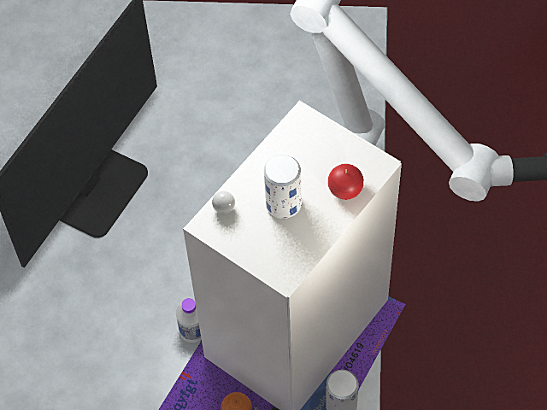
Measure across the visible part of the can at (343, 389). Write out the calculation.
Physical size ≈ 6.3 cm
Opposite edges: (326, 389), (357, 389)
Size in pixels = 357 - 326 = 31 px
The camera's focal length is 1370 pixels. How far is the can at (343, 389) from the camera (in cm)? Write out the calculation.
Distance = focal length × physical size / size in pixels = 1370 × 6.3 / 31 = 278.4 cm
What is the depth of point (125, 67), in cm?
304.4
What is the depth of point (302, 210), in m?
2.507
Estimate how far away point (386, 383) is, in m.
3.911
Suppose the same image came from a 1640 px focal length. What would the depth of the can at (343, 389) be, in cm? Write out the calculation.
Distance = focal length × physical size / size in pixels = 1640 × 6.3 / 31 = 333.3 cm
